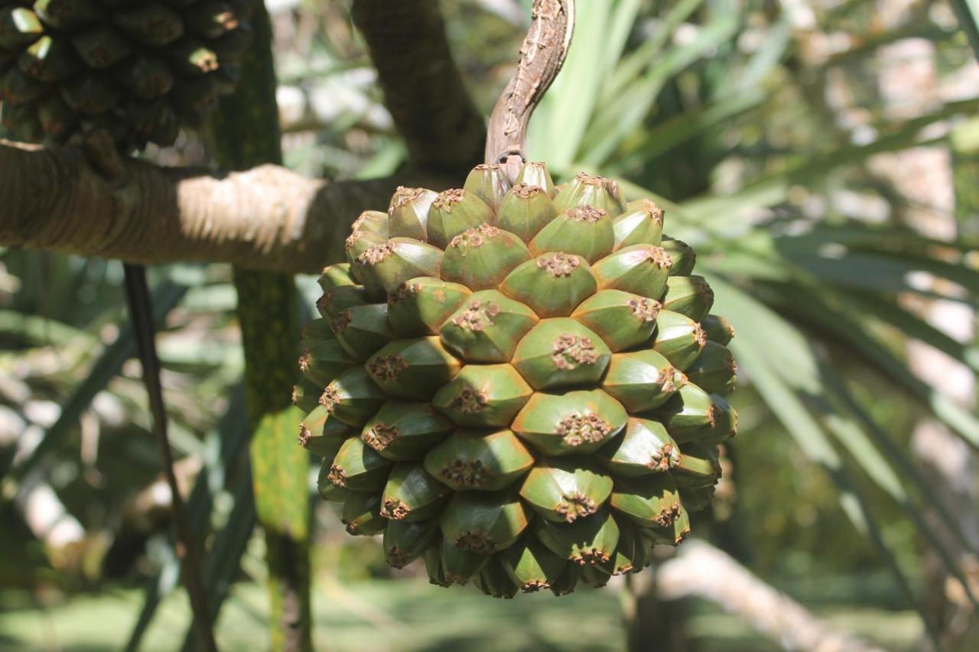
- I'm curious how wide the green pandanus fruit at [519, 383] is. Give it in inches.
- 6.7 inches
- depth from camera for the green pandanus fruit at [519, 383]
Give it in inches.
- 21.8 inches
